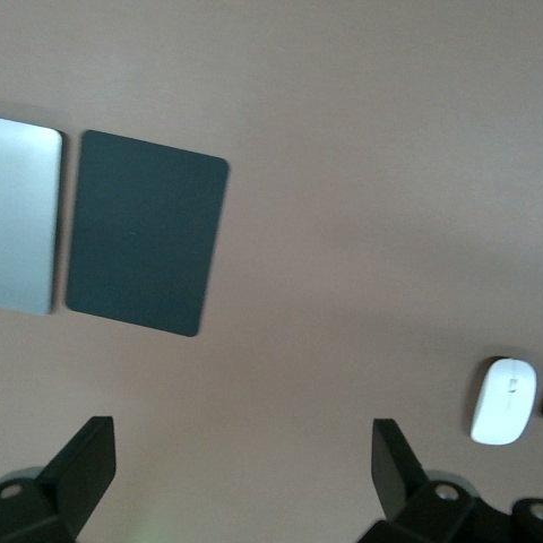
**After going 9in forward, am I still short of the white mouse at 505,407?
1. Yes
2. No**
1

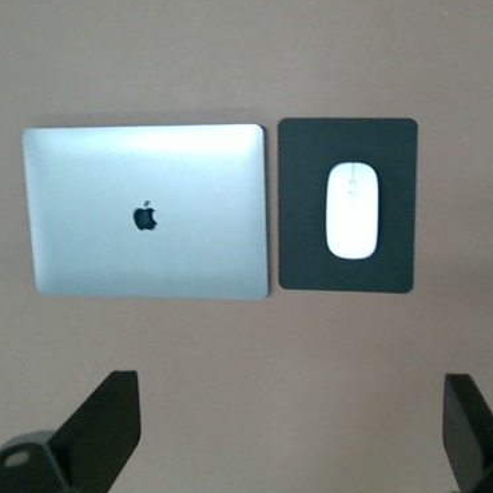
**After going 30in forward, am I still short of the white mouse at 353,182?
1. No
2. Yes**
1

